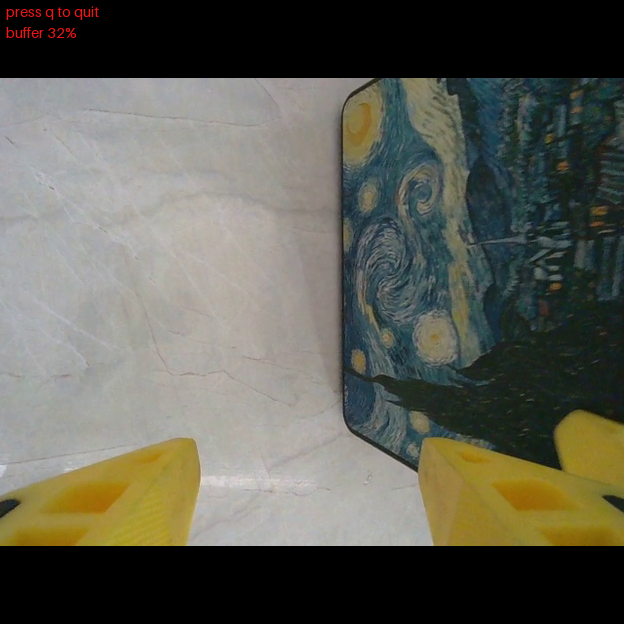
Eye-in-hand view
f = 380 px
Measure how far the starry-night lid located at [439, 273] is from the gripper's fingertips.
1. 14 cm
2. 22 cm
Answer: 1.
